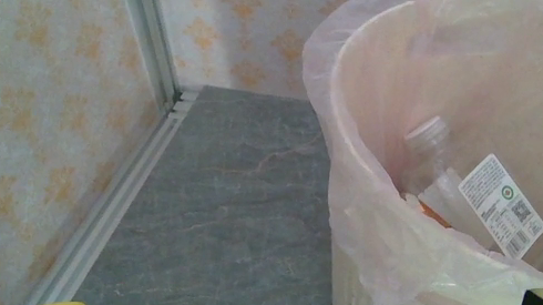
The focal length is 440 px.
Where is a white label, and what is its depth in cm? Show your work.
Location: (495, 197)
Edge pixels: (474, 170), (530, 246)
Size in the image = √((530 - 474)² + (246 - 170)²) = 94 px
True size ≈ 8.3 cm
Depth = focal length × true size / size in the image = 440 × 8.3 / 94 = 38.9 cm
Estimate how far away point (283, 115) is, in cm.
68.9
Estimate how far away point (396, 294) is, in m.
0.208
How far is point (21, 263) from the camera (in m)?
0.506
